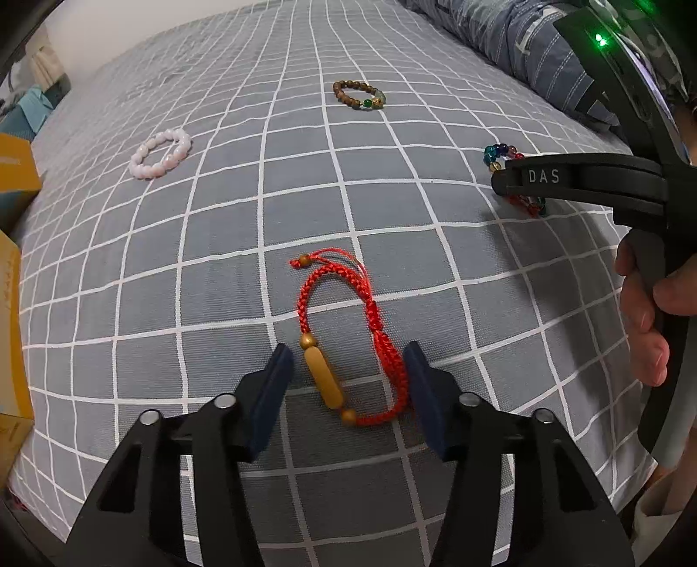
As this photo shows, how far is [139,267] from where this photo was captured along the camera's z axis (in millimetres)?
129

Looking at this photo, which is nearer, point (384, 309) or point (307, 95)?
point (384, 309)

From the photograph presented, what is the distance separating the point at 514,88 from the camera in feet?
0.947

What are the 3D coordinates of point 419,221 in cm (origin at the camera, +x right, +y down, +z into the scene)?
(4.2, -3.7, 14.6)

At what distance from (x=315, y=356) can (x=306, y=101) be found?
22.8 centimetres

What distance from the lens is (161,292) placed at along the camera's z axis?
0.404ft

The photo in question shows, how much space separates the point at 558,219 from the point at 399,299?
0.153m

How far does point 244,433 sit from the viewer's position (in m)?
0.065

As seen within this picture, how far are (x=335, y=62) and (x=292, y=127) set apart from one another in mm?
213

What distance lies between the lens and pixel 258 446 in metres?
0.067

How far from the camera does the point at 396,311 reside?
0.408 feet

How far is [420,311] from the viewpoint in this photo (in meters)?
0.125

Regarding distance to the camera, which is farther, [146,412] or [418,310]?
[418,310]

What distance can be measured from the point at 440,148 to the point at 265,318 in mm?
173

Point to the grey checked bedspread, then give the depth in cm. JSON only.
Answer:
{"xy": [392, 183], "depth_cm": 15.7}

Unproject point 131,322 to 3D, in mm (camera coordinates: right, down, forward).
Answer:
(-122, 20, 115)

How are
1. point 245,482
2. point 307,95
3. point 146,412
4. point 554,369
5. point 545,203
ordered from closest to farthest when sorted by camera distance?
point 146,412 < point 245,482 < point 554,369 < point 545,203 < point 307,95

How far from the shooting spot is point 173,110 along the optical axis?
0.228m
